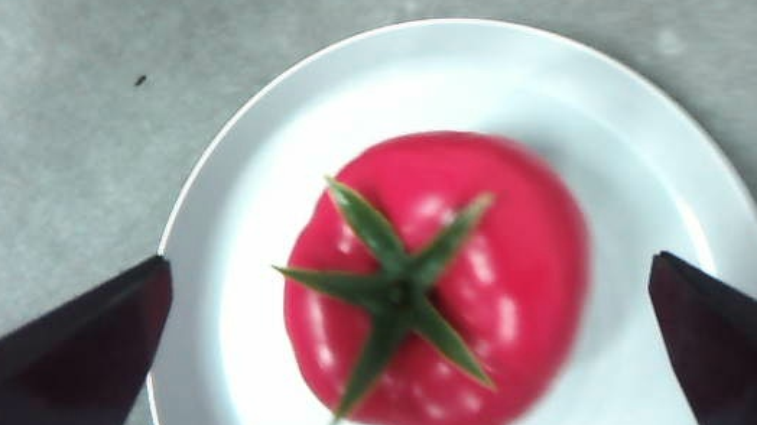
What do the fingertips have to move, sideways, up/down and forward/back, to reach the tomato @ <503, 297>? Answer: 1.9 cm to the right, 1.6 cm down and 1.5 cm forward, relative to the hand.
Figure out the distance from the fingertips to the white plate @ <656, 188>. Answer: Around 11.1 cm to the white plate @ <656, 188>.
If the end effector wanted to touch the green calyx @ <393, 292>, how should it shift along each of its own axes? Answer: 0.5 cm to the left, 1.7 cm down and 1.8 cm forward, relative to the hand.
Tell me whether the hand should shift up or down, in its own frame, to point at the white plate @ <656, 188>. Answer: For pointing at the white plate @ <656, 188>, the required vertical shift in the tool frame is down.
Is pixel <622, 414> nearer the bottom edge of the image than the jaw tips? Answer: Yes.
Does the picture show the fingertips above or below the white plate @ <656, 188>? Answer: The fingertips appear below the white plate @ <656, 188> in the picture.
